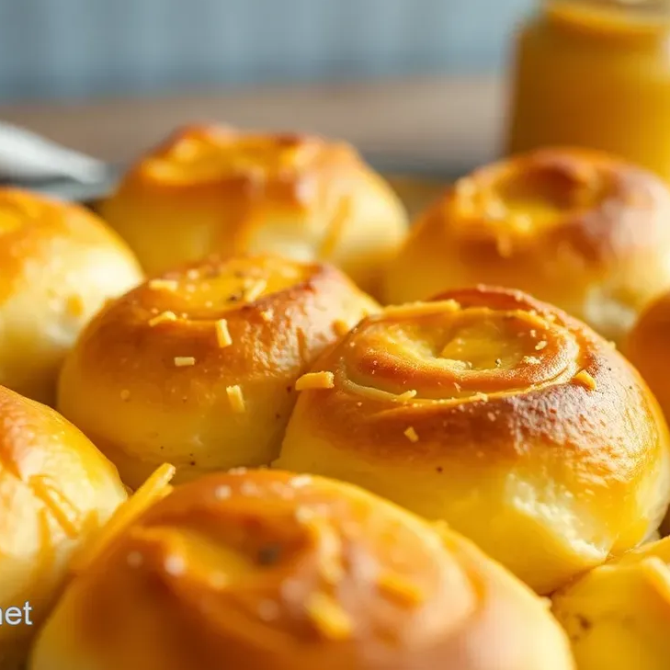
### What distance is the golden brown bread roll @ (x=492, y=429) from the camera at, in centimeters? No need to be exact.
31

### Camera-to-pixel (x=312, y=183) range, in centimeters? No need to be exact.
43

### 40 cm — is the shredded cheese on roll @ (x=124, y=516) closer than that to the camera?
yes

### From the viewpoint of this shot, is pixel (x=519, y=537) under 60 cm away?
yes

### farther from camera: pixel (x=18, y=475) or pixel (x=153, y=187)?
pixel (x=153, y=187)

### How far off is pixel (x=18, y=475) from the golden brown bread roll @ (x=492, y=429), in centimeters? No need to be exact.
9

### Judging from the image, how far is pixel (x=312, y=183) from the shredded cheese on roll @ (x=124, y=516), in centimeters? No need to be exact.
14

